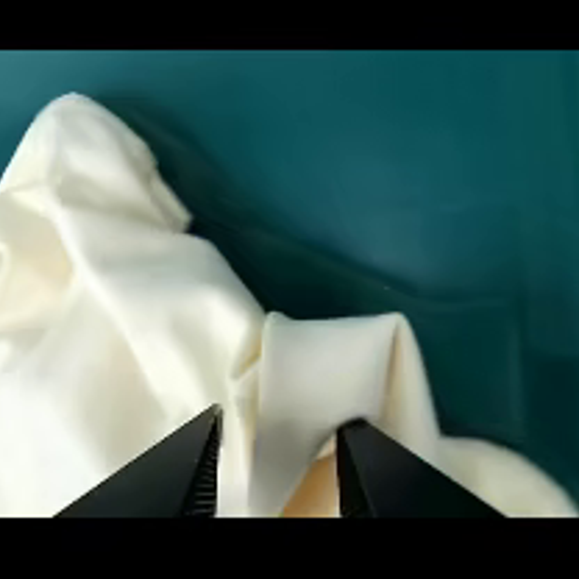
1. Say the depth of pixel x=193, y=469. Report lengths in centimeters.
12.8 centimeters
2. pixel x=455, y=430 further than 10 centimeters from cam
yes
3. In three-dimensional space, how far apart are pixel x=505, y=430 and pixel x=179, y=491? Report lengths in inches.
5.5 inches
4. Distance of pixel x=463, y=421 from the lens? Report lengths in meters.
0.227 meters
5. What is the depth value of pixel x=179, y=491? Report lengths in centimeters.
12.0 centimeters
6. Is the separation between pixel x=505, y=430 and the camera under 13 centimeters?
no
